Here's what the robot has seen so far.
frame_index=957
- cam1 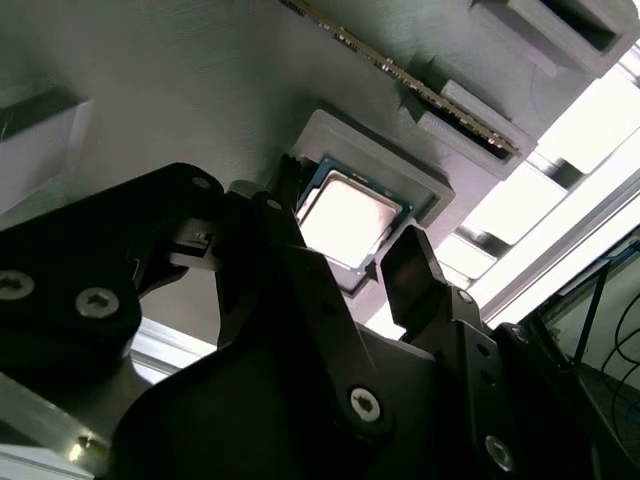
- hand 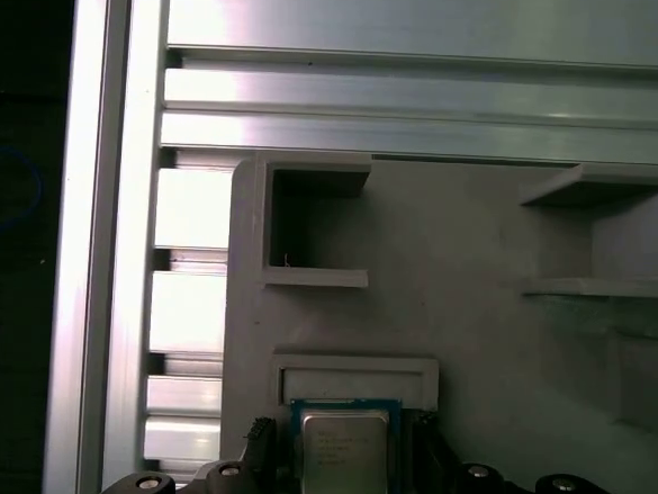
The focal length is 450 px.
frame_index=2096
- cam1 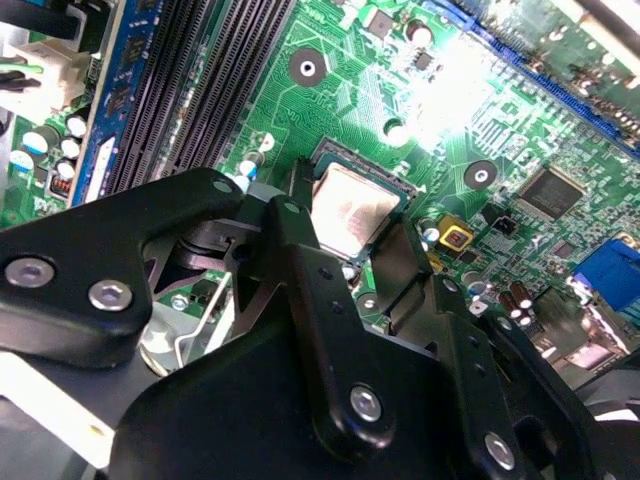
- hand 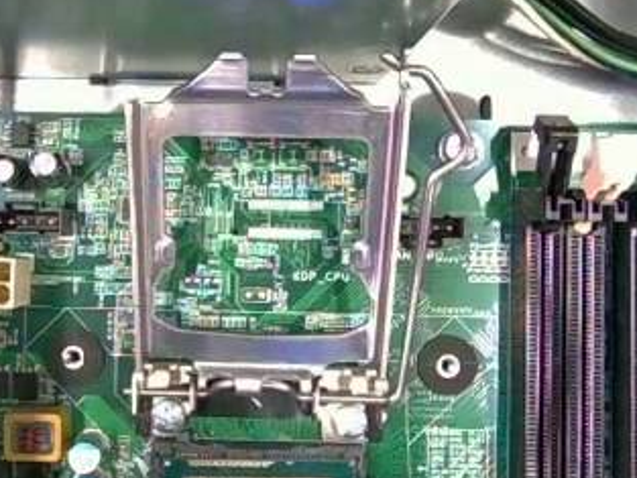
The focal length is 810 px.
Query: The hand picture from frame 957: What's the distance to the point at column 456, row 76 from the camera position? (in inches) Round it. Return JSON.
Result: {"result_in": 7}
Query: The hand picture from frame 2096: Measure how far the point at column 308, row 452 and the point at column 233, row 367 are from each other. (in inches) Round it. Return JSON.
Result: {"result_in": 1}
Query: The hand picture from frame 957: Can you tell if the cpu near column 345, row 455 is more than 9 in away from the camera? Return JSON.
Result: {"result": false}
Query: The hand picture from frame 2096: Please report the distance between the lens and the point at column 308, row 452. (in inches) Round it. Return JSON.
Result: {"result_in": 6}
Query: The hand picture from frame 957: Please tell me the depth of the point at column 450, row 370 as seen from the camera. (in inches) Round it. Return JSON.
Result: {"result_in": 6}
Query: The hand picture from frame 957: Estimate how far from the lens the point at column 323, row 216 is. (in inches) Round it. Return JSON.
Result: {"result_in": 7}
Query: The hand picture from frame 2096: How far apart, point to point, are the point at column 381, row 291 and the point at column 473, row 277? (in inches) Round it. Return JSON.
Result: {"result_in": 1}
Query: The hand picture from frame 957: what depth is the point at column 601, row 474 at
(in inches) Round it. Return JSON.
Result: {"result_in": 6}
